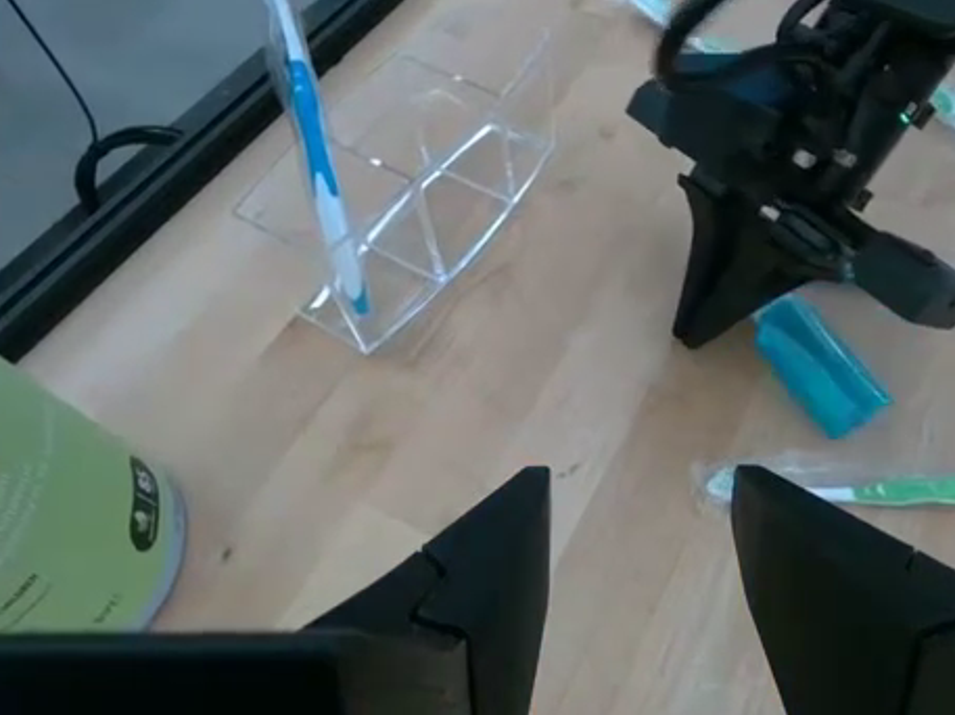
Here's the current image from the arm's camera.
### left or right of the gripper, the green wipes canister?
left

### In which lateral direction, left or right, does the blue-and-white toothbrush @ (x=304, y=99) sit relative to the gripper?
left

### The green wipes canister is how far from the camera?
220 mm

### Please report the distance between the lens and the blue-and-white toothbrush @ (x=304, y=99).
296 mm

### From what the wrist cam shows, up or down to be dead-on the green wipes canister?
down

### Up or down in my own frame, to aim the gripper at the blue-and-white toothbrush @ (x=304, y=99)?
up

